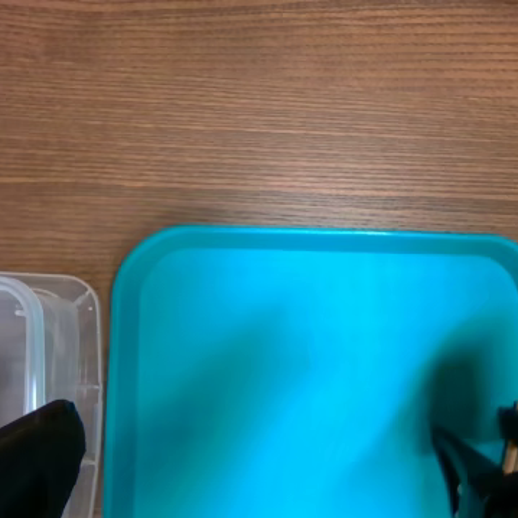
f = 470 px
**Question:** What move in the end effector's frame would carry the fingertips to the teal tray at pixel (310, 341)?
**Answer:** Right 0.003 meters, then down 0.119 meters, then forward 0.194 meters.

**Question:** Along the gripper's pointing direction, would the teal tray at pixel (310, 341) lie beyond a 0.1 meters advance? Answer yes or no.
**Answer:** Yes.

